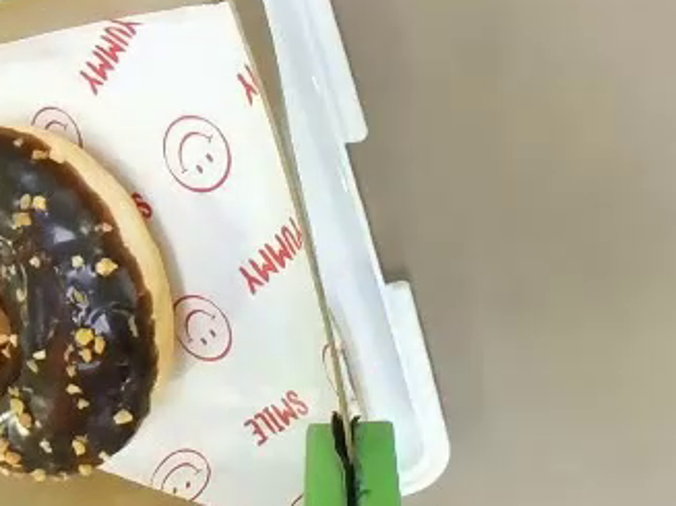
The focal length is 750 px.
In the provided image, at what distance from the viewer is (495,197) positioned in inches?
18.49

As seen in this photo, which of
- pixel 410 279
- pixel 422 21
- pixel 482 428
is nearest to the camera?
pixel 422 21

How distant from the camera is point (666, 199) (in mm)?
463

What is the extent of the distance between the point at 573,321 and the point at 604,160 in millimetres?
119

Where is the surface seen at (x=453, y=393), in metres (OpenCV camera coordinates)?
(0.086, 0.103, 0.540)

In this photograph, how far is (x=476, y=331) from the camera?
51.5cm

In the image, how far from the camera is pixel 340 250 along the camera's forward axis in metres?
0.478

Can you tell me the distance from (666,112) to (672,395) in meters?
0.227

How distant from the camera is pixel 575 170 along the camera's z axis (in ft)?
1.503

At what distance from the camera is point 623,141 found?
448 mm

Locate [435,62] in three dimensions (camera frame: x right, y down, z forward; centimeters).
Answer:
(5.8, -11.2, 43.2)

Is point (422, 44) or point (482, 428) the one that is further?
point (482, 428)

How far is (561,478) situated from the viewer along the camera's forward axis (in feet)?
1.893

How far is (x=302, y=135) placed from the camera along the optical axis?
44.7 centimetres

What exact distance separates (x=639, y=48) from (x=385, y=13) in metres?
0.157

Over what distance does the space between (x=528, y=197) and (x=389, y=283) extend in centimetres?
10.5

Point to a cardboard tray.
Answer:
(71, 58)

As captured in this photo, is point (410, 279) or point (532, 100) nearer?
point (532, 100)
